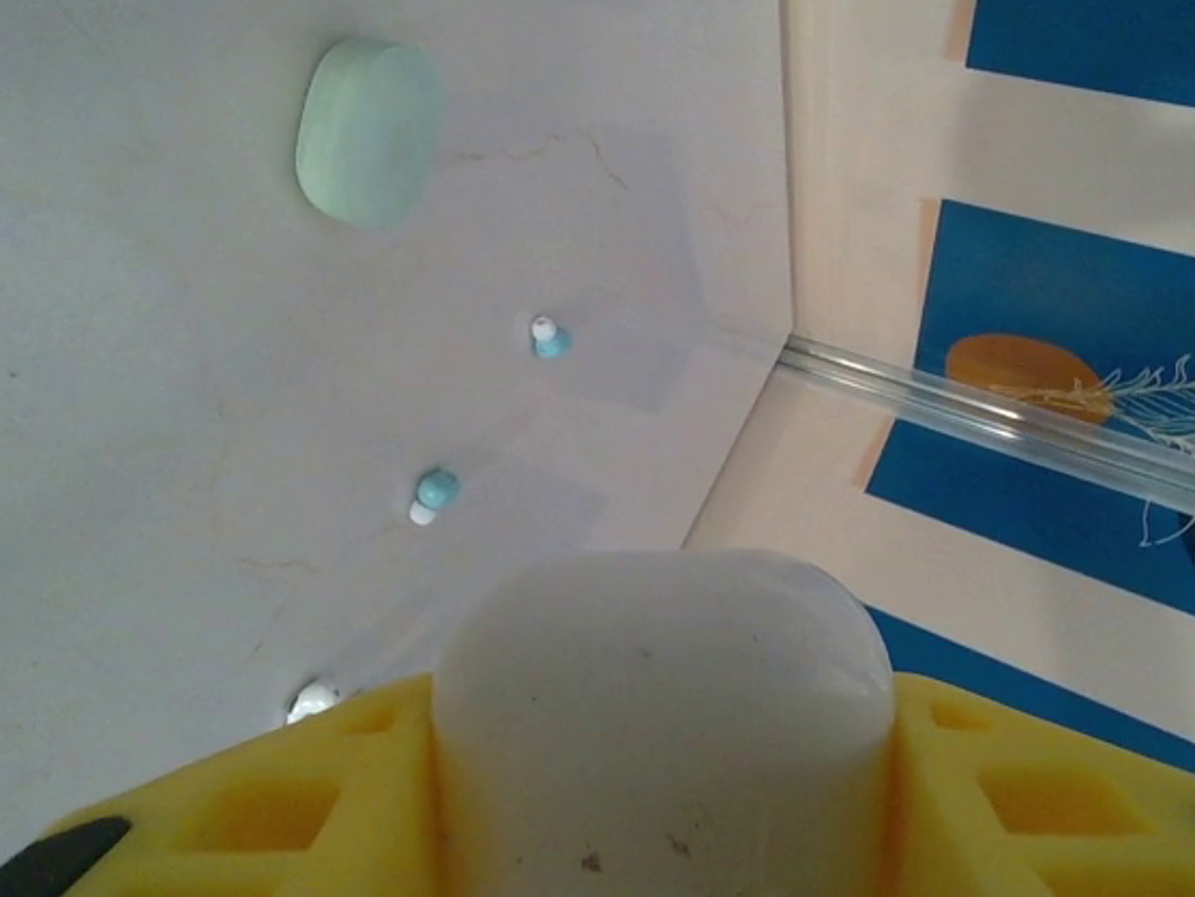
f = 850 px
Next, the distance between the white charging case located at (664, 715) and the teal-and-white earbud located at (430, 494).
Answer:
32.4 cm
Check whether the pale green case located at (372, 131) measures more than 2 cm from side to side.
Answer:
yes
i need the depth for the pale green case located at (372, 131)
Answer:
25.9 cm
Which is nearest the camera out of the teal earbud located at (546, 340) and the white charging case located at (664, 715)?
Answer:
the white charging case
